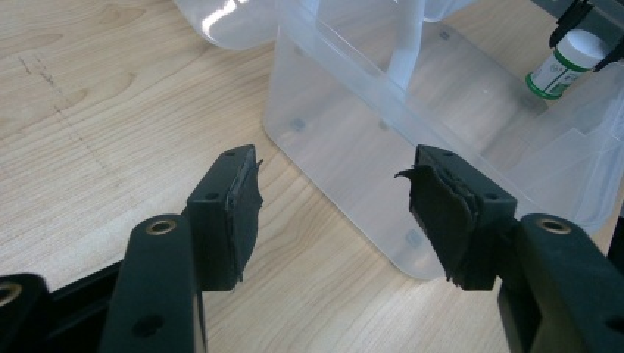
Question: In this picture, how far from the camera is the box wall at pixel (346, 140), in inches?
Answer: It's roughly 7.1 in from the lens.

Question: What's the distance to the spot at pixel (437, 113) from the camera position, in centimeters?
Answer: Roughly 30.4 cm from the viewpoint.

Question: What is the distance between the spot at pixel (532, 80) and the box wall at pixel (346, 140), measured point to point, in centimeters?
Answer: 27.2 cm or so.

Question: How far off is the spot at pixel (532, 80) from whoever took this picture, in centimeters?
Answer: Its depth is about 33.2 cm.

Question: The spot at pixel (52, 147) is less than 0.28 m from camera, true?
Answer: yes

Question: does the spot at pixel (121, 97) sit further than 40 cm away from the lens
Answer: no

